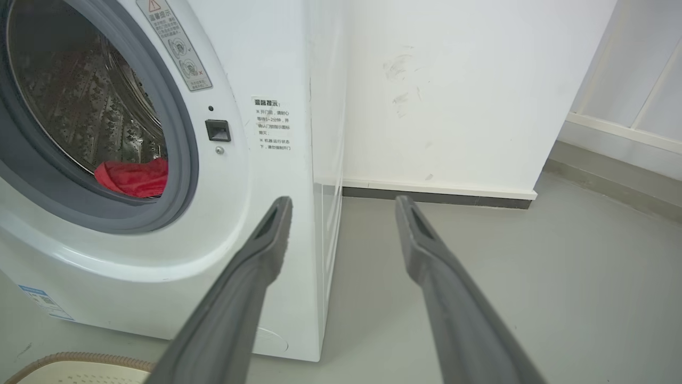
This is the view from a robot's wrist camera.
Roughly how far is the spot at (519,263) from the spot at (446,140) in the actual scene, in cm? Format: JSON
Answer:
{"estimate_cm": 41.8}
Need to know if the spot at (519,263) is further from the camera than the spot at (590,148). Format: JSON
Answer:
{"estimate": false}
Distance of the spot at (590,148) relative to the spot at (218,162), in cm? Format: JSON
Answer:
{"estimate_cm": 157.9}
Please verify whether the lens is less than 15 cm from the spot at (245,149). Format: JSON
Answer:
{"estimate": false}
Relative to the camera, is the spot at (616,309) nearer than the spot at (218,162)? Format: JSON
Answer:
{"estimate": false}
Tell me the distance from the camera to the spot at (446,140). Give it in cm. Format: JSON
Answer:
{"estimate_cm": 83.4}
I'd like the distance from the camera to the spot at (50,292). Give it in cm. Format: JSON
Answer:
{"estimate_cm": 46.7}
